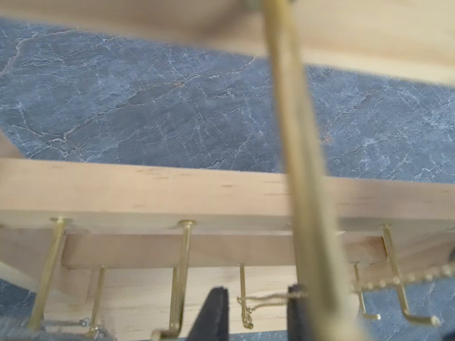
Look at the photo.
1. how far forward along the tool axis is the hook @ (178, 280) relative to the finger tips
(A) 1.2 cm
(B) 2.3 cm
(A) 1.2 cm
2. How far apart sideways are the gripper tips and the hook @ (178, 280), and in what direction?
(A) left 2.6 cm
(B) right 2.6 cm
(A) left 2.6 cm
